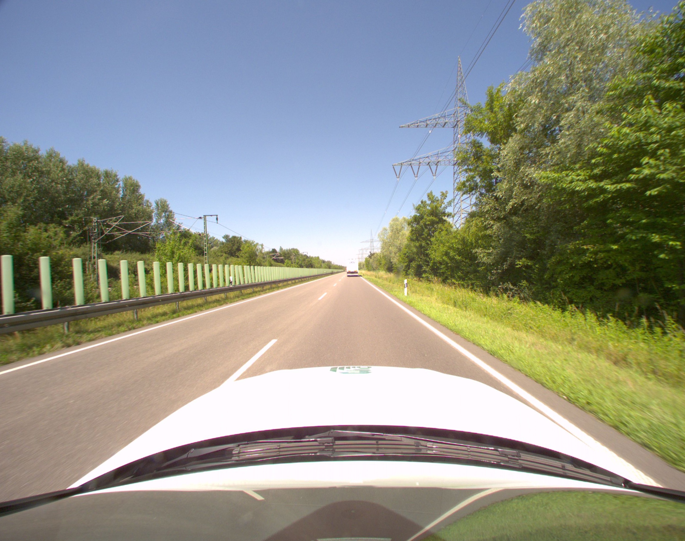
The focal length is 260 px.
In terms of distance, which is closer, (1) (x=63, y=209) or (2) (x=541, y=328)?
(2) (x=541, y=328)

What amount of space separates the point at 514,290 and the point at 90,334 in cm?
1532

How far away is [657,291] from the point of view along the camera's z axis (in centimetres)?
693

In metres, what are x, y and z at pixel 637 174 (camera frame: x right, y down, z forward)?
(6.24, -2.00, 5.51)

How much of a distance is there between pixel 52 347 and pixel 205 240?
26042 millimetres

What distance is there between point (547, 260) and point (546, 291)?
126 cm

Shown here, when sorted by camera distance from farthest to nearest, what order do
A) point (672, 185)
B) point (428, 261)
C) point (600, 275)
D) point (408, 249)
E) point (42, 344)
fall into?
point (408, 249) → point (428, 261) → point (600, 275) → point (672, 185) → point (42, 344)

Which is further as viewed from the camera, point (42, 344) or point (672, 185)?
point (672, 185)

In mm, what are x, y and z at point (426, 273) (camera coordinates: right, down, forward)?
(8018, 410, 26086)

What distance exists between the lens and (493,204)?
35.7ft

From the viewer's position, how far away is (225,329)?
6924 mm

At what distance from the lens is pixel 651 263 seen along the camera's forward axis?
7014 mm

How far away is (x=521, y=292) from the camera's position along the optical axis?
411 inches

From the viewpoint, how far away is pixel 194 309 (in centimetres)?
1030

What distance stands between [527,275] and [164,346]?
1258 centimetres

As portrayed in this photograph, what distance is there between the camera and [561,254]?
899 cm

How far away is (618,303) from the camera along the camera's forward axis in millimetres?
7553

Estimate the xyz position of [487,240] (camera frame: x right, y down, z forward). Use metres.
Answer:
(7.01, -1.40, 12.84)

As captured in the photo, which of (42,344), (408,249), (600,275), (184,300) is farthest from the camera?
(408,249)

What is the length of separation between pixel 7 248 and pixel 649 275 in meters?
18.1

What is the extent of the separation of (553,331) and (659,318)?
352 centimetres

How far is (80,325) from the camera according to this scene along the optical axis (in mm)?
6599

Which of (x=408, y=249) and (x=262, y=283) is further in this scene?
(x=408, y=249)
